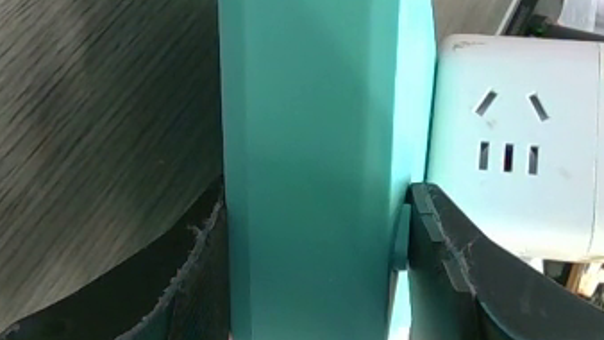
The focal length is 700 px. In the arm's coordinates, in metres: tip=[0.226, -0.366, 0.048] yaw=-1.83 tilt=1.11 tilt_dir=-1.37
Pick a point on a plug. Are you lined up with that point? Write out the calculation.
Plug: pixel (542, 138)
Going straight down, the gripper lands at: (184, 143)
Offset right in the image ≈ 0.056 m
Offset up in the image ≈ -0.007 m
Image right, in the arm's axes = (cos(yaw), sin(yaw)) = (cos(-1.83), sin(-1.83)) = (-0.256, -0.967)
Image up, in the arm's axes = (-sin(yaw), cos(yaw)) = (0.967, -0.256)
Move = offset right × image right + offset up × image up = 0.056 × (-0.256, -0.967) + (-0.007) × (0.967, -0.256) = (-0.021, -0.052) m
Target = tip + move = (0.226, -0.366) + (-0.021, -0.052) = (0.205, -0.418) m
Length of the move = √((-0.021)² + (-0.052)²) = 0.056 m
Lined up (within 0.02 m)? 0.056 ≥ 0.02, so no
